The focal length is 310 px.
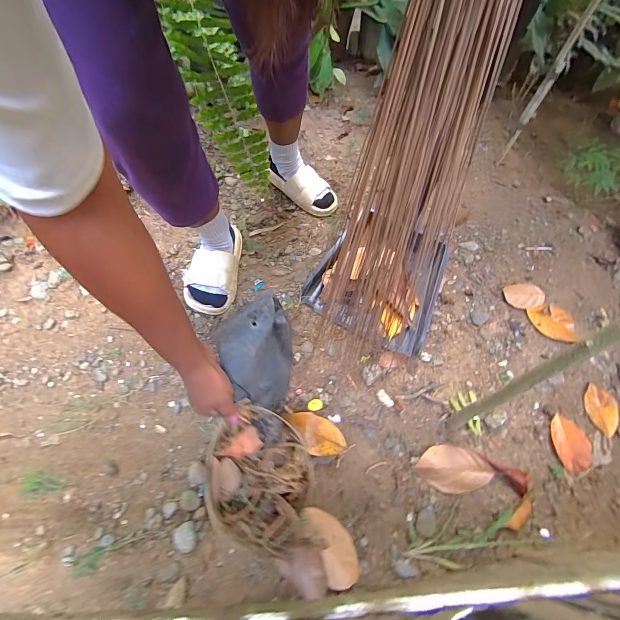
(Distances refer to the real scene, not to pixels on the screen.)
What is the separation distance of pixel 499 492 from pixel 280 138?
2.717ft

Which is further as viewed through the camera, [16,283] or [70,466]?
[16,283]

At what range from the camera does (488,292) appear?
2.260 feet

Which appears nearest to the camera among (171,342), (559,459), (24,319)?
(171,342)

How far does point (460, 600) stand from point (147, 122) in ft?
1.844

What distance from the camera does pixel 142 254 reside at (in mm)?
285

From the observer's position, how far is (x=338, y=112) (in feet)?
3.594

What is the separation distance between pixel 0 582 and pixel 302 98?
918mm

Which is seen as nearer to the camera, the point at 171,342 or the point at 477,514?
the point at 171,342

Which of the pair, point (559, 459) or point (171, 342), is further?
point (559, 459)

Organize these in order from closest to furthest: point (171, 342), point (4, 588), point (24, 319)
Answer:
1. point (171, 342)
2. point (4, 588)
3. point (24, 319)

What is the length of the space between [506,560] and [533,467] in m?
0.155

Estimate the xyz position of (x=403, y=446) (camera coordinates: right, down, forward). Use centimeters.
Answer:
(17.0, 24.8, 55.7)

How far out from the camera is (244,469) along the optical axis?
0.416m

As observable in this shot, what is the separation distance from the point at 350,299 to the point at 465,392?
0.962 ft

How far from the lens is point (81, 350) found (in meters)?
0.590

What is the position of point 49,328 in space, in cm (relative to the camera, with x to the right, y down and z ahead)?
(-51.5, 3.7, 60.4)

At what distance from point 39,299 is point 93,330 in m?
0.138

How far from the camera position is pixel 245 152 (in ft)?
2.338

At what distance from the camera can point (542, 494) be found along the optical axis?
525 millimetres

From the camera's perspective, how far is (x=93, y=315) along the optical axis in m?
0.626

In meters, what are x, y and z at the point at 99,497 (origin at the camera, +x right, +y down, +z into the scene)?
(-0.334, 0.297, 0.485)

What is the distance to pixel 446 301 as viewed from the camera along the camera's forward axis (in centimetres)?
68.2
